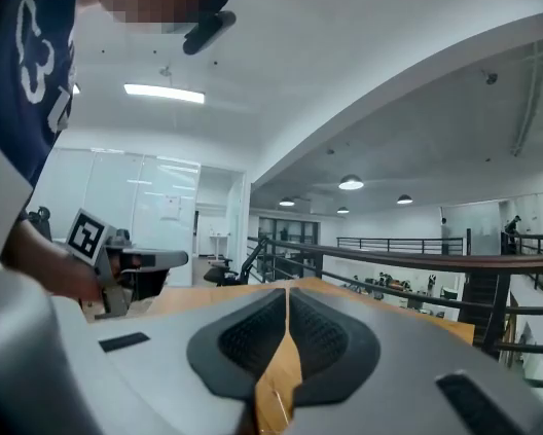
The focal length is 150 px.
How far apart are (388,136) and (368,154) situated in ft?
2.79

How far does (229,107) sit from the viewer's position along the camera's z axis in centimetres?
280.6

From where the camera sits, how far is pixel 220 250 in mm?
5296

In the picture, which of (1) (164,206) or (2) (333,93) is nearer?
(2) (333,93)

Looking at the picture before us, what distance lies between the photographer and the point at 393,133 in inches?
101.60

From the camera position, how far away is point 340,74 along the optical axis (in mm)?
1060

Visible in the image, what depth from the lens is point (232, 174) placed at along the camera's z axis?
12.053 ft

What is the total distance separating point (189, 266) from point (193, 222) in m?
0.82

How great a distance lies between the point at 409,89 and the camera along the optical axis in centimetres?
65.1

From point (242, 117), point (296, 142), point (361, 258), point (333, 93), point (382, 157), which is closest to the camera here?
point (361, 258)

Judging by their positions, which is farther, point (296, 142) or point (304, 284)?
point (296, 142)

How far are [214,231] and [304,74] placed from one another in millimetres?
5097

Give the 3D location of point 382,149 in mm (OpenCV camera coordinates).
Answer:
(2821, -1760, 3225)

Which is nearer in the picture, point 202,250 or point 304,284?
point 304,284

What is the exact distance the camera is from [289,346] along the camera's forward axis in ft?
1.27

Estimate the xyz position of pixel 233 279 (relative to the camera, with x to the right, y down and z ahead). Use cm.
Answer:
(-52.0, 84.0, 203.9)

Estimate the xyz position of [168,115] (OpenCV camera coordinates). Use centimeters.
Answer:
(-221.8, -210.2, 262.7)

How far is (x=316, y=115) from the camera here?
1.40 m

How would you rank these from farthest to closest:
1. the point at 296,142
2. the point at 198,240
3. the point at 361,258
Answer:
the point at 198,240 > the point at 296,142 > the point at 361,258

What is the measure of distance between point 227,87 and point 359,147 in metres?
3.27

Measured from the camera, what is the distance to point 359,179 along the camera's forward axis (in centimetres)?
280.2

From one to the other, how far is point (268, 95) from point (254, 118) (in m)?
0.74

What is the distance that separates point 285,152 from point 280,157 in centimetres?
15.3
